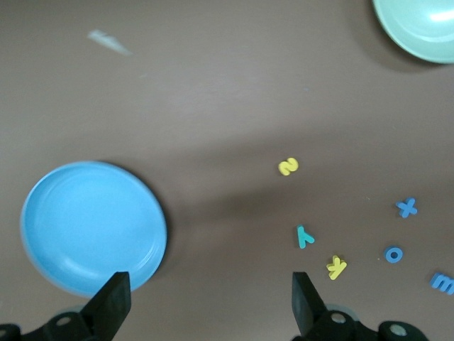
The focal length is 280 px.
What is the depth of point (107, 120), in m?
0.37
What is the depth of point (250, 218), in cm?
40.0
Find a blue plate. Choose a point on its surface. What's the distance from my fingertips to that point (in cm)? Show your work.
Where the fingertips would meet: pixel (211, 277), depth: about 16.4 cm
Blue plate: pixel (93, 223), depth: about 39.2 cm
Ahead = object depth - fingertip depth = 39.2 - 16.4 = 22.8 cm
Right of the fingertips: about -18.3 cm
Down from the fingertips: about 0.9 cm
Distance = sqrt(ahead^2 + right^2 + down^2) = sqrt(22.8^2 + (-18.3)^2 + 0.9^2) = 29.2 cm
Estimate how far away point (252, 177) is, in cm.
38.8
